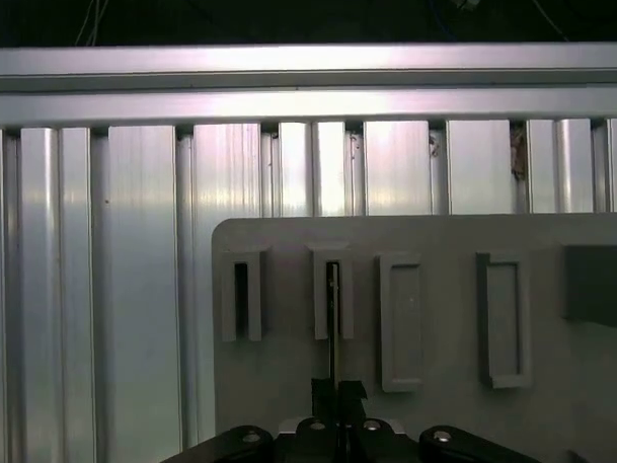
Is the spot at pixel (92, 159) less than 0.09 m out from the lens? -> No
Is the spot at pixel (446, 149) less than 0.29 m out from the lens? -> Yes
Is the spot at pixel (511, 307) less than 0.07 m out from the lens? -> No
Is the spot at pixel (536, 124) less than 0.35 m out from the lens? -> Yes
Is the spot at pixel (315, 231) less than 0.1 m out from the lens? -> No
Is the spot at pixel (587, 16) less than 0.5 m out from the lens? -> No
